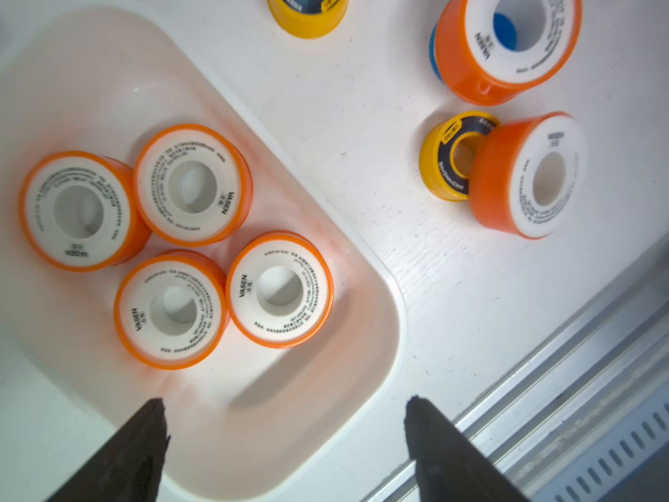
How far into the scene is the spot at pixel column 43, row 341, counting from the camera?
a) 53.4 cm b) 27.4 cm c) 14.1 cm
c
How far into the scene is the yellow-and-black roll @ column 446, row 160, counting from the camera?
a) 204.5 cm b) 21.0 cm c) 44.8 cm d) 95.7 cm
b
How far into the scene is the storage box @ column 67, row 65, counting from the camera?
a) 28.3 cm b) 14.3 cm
b
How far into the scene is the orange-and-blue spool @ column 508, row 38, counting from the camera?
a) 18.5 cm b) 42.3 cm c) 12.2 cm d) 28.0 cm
a
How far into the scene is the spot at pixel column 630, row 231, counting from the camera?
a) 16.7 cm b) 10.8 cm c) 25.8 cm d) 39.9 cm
c
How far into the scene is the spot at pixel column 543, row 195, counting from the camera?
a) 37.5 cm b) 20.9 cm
b
